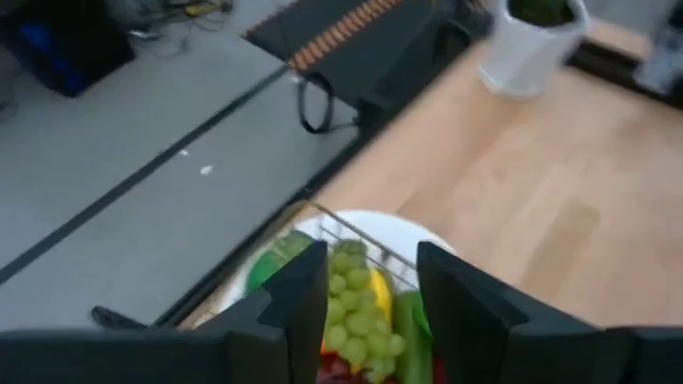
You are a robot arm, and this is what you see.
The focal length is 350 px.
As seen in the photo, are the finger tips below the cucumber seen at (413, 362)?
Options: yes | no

no

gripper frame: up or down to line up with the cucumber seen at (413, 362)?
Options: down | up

down

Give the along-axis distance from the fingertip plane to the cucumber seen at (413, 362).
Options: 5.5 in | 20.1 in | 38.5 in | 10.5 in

5.5 in

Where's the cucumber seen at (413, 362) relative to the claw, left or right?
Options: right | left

right

